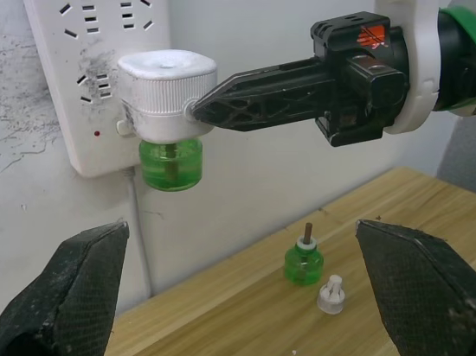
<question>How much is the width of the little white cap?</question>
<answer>Approx. 27 millimetres.</answer>
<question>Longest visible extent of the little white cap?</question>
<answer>Approx. 40 millimetres.</answer>
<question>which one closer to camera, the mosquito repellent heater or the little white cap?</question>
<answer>The mosquito repellent heater.</answer>
